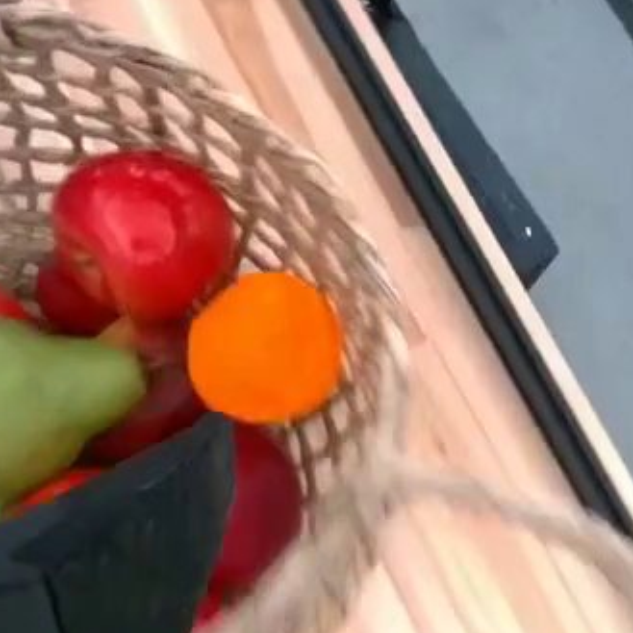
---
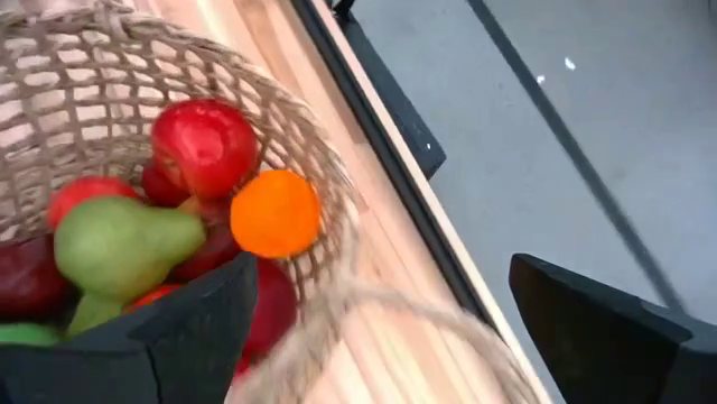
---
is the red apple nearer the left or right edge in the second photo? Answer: left
